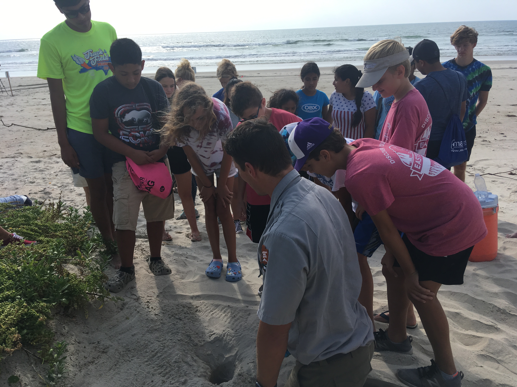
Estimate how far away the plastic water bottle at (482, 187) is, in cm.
366.0
